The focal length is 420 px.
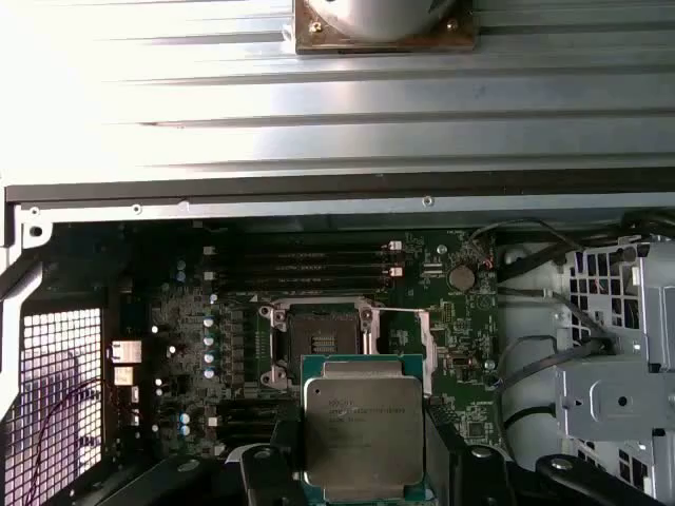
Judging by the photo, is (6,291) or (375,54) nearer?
(6,291)

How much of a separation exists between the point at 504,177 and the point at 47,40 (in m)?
0.414

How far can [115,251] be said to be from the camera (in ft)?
0.925

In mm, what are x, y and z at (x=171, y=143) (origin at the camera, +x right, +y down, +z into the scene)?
(-146, -101, 365)

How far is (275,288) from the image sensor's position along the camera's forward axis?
34.3 cm

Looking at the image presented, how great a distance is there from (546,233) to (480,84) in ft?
0.464

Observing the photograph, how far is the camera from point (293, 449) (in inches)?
4.67

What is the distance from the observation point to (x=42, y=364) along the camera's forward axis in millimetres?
248

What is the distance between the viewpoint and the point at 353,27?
1.139 feet

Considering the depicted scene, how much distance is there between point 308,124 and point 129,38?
182 mm

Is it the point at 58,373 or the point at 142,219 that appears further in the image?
the point at 58,373

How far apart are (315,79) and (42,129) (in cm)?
24.7

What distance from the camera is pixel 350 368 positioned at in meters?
0.162

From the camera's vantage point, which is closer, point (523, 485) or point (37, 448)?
point (523, 485)

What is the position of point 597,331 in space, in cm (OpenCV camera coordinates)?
(18.9, 5.3, 30.0)

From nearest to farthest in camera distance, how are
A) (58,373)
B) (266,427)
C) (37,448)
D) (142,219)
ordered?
(142,219)
(37,448)
(58,373)
(266,427)

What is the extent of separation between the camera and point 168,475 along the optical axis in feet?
0.307

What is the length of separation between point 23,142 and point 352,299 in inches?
12.73

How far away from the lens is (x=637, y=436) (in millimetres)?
252

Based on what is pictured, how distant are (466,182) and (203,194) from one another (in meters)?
0.124

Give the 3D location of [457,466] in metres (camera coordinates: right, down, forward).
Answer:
(0.029, 0.050, 0.100)

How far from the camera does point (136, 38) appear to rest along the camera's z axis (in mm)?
371

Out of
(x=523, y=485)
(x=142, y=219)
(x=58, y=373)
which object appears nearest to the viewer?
(x=523, y=485)
